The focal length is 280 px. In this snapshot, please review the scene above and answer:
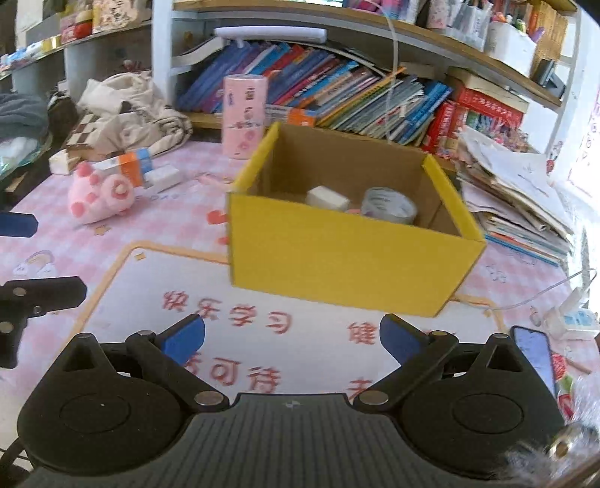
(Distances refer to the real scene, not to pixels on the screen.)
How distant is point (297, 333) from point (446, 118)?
601 mm

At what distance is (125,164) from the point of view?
0.39 meters

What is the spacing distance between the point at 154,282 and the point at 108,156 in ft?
1.31

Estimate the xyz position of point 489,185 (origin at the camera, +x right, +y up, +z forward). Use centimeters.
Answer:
(37.6, 12.3, 42.2)

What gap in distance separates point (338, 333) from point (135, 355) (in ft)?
0.74

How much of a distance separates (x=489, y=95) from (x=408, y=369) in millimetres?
724

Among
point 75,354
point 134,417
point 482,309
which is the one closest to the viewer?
point 134,417

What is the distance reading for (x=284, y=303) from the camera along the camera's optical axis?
0.965ft

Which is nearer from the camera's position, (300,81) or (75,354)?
(75,354)

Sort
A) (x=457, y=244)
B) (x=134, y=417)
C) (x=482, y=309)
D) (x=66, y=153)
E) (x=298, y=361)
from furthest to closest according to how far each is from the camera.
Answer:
(x=66, y=153) → (x=482, y=309) → (x=298, y=361) → (x=457, y=244) → (x=134, y=417)

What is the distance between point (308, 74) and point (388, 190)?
341mm

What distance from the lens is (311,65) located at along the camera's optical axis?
52.4 cm

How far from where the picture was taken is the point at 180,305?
27.5 centimetres

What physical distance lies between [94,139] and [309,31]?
1.525ft

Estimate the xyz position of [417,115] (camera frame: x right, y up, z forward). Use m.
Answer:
(0.301, 0.320, 0.557)

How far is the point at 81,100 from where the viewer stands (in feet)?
1.37

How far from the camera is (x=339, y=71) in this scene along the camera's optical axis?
1.688 feet

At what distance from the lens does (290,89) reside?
1.857ft

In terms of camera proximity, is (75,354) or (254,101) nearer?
(75,354)

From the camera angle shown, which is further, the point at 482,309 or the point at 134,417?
the point at 482,309

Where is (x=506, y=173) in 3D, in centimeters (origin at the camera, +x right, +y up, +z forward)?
(39.9, 14.1, 38.8)

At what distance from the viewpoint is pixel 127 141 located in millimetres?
483

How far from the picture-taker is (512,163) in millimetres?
462
